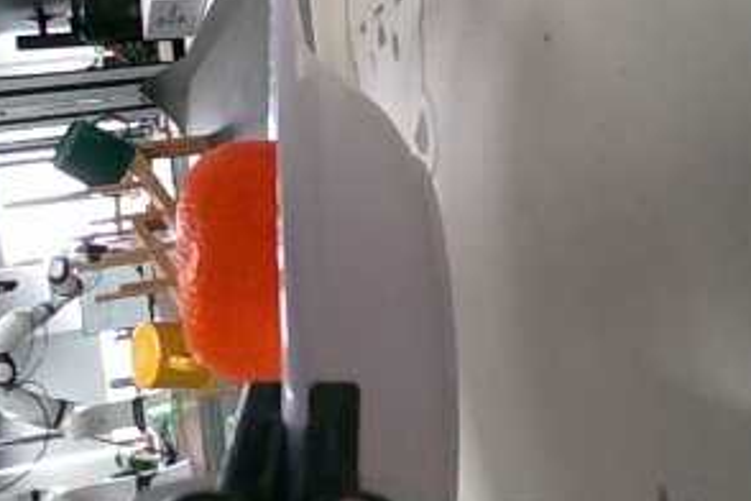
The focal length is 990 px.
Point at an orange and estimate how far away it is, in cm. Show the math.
Location: (228, 190)
Endpoints: (224, 144), (229, 377)
Size in the image = sqrt((229 - 224)^2 + (377 - 144)^2) = 233 px
Actual size: about 5.1 cm
Distance from the camera = focal length * actual size / size in the image = 990 * 5.1 / 233 = 21.7 cm
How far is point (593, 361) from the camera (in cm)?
23.2
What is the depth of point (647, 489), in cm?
21.2
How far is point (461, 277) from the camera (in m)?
0.318
